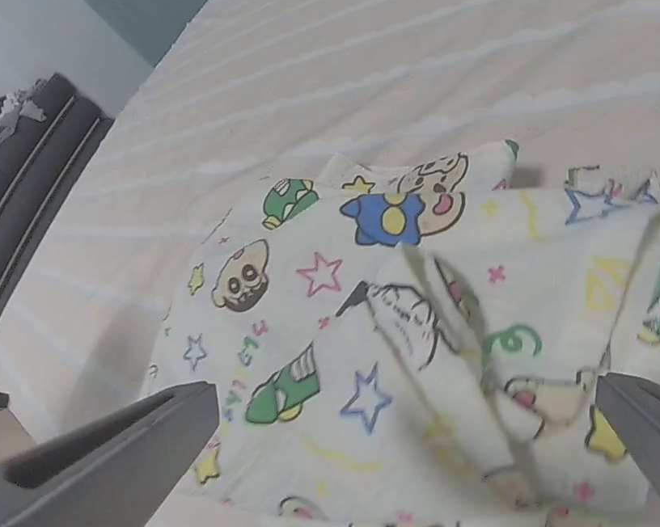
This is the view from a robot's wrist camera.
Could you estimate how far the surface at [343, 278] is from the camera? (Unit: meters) around 0.207 m
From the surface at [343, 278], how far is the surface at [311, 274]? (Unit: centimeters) around 1.9 cm
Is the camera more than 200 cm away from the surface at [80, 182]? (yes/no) no
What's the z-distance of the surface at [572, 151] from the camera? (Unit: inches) around 7.9 in
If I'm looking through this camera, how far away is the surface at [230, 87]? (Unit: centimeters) around 53.4 cm
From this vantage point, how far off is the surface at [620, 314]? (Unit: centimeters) around 12.6 cm
